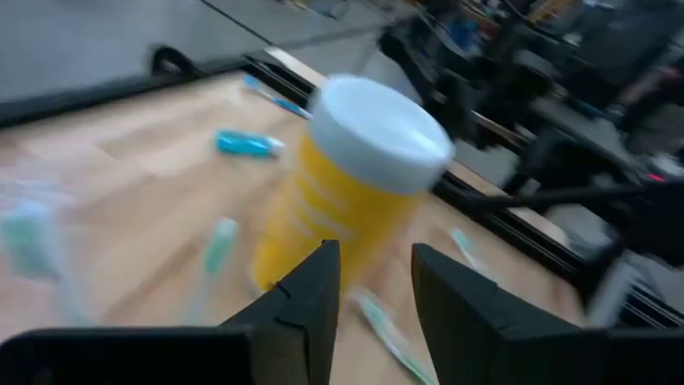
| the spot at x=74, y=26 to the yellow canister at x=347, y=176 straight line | 266.1 centimeters. |
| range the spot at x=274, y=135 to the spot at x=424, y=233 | 28.2 centimeters. |
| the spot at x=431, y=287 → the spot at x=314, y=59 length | 346.5 centimeters. |
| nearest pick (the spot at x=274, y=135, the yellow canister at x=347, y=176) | The yellow canister at x=347, y=176. |
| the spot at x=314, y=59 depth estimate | 327.7 centimeters. |
